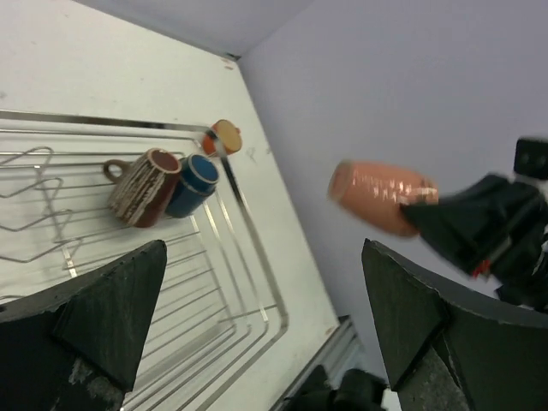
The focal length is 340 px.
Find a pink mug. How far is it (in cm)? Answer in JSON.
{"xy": [370, 190], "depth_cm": 31.0}
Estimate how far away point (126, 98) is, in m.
0.517
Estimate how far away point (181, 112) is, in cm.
61.1
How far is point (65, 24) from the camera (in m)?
0.474
